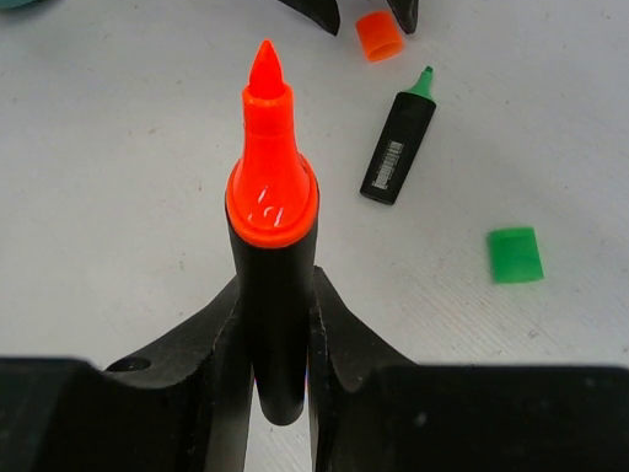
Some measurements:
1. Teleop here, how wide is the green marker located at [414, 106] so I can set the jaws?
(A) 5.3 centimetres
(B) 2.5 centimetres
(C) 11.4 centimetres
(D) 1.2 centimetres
(B)
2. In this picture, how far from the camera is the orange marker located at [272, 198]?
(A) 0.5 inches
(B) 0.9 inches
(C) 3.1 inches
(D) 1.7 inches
(C)
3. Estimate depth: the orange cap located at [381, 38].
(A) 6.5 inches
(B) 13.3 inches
(B)
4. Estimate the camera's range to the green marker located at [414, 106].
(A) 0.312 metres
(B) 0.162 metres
(A)
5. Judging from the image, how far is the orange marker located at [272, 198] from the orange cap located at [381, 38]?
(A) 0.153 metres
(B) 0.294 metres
(B)
